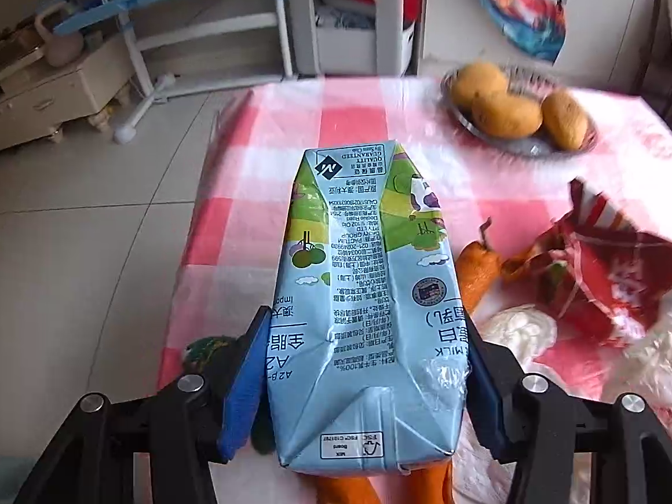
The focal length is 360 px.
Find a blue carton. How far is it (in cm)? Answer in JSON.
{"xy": [368, 331], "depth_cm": 10.2}
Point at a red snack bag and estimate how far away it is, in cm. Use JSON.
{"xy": [610, 276], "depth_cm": 17.6}
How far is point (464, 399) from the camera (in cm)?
8.3
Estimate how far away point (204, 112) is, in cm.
110.1
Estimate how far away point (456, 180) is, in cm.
25.3
